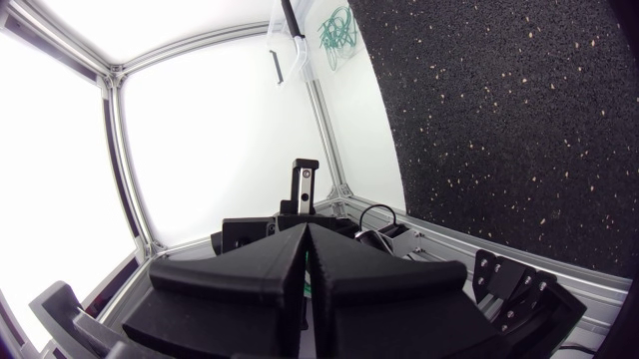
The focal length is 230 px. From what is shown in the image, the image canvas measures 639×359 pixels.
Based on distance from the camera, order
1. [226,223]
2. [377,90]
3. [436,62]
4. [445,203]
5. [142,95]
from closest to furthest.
[226,223] < [436,62] < [445,203] < [377,90] < [142,95]

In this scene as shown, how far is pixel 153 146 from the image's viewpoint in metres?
0.664

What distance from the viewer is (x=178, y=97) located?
68.2cm

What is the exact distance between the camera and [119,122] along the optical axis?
1.953ft

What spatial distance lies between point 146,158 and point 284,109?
1.767 feet

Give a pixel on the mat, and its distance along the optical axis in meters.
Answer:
[499, 120], 0.218 meters

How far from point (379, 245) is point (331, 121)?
47.9cm

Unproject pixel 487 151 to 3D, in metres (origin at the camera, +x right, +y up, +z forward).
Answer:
(0.254, 0.024, 0.251)

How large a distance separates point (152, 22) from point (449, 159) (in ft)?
2.783

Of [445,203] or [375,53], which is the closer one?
[445,203]

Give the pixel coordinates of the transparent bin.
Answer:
[321, 41]

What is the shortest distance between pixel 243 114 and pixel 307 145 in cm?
25.5

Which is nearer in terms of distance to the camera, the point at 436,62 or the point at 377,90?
the point at 436,62

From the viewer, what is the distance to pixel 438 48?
0.273 meters

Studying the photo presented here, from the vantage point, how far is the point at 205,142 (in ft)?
2.366

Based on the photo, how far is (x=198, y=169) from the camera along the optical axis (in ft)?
2.354

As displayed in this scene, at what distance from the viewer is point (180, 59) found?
672mm

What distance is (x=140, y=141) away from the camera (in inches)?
25.47

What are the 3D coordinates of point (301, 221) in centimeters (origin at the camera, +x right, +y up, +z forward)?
(-0.7, -4.3, 17.6)
